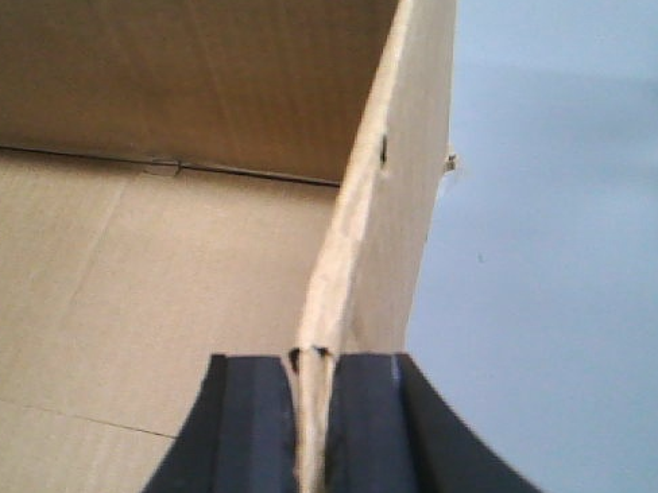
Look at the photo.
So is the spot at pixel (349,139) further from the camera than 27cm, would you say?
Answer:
Yes
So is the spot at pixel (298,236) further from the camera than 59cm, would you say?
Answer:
No
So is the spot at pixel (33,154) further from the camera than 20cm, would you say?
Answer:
Yes
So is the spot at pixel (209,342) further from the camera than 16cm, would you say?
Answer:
Yes
